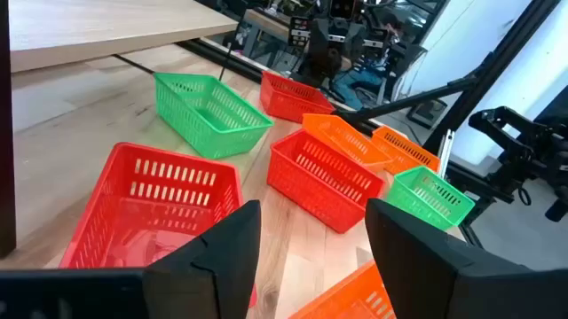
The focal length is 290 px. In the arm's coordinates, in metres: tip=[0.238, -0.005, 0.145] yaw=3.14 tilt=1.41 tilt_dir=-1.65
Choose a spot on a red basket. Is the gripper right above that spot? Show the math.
Red basket: pixel (348, 182)
Spot straight below the gripper: below the picture
Error right in the picture ≈ 0.150 m
Error up in the picture ≈ 0.279 m
Picture right, in the arm's axes = (cos(yaw), sin(yaw)) = (cos(3.14), sin(3.14)) = (-1.000, 0.002)
Picture up, in the arm's axes = (-sin(yaw), cos(yaw)) = (-0.002, -1.000)
Move = error right * picture right + error up * picture up = 0.150 * (-1.000, 0.002) + 0.279 * (-0.002, -1.000) = (-0.151, -0.279) m
Target = tip + move = (0.238, -0.005) + (-0.151, -0.279) = (0.087, -0.284) m
Distance to move = sqrt((-0.151)^2 + (-0.279)^2) = 0.317 m
Lined up (within 0.02 m)? 0.317 >= 0.02, so no
